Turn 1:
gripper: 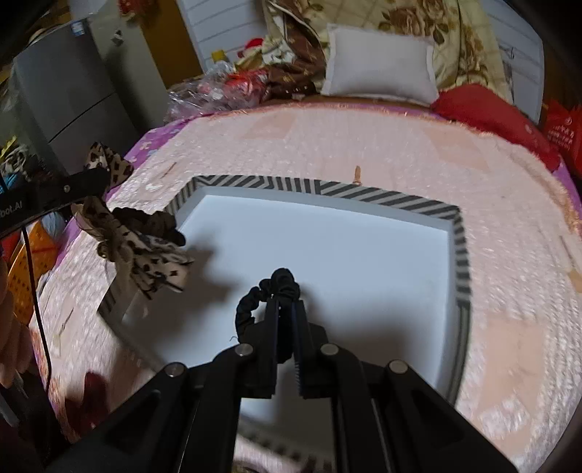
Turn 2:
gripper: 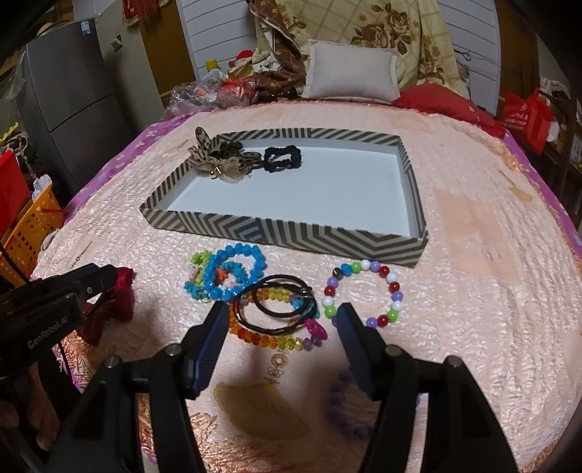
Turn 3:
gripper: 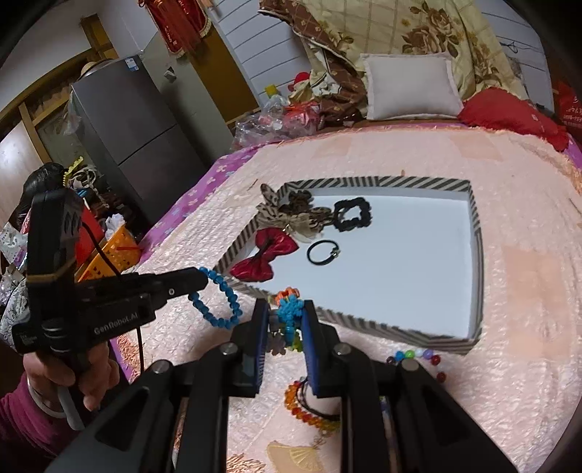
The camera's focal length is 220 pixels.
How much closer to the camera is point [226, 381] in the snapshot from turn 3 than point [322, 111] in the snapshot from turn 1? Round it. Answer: 14 in
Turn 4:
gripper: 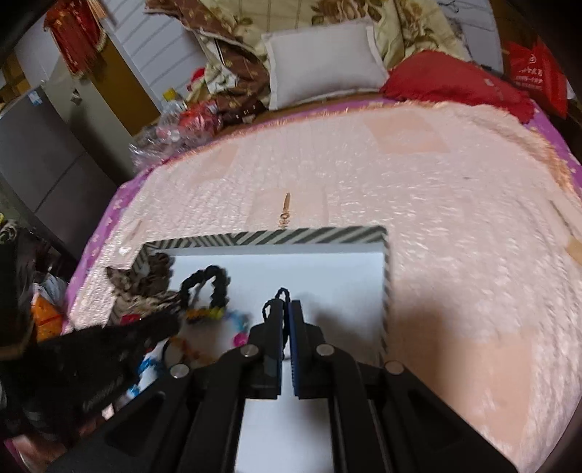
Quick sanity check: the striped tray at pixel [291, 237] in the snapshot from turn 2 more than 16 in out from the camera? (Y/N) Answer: N
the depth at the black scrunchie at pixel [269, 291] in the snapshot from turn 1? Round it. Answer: 6 in
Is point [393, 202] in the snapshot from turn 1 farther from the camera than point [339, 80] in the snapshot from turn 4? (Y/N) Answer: N
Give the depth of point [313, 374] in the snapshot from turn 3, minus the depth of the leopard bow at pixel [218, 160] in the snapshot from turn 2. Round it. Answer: -10 in
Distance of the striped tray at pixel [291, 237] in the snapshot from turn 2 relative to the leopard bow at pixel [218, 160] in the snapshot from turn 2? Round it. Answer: 8 in
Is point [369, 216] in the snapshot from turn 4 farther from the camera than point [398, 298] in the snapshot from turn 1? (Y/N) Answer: Y
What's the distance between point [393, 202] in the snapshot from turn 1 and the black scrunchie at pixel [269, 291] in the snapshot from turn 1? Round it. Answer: 6 in
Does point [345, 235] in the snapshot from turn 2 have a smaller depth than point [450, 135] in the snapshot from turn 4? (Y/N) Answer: Y
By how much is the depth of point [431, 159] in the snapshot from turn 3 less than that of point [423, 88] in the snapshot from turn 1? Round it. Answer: 5 in
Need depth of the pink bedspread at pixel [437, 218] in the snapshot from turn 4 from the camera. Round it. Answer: 7 in
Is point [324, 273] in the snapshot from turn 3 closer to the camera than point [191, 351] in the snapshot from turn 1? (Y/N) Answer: N
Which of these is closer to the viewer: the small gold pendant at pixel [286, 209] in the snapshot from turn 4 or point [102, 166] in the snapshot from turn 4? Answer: the small gold pendant at pixel [286, 209] in the snapshot from turn 4
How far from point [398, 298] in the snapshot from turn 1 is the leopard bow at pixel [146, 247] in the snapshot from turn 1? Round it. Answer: 8 in
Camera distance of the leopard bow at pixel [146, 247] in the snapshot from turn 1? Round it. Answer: 5 in
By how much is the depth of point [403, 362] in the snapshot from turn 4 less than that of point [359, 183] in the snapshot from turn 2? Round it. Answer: 5 in
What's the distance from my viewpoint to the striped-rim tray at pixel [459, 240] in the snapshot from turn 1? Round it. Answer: 6 in
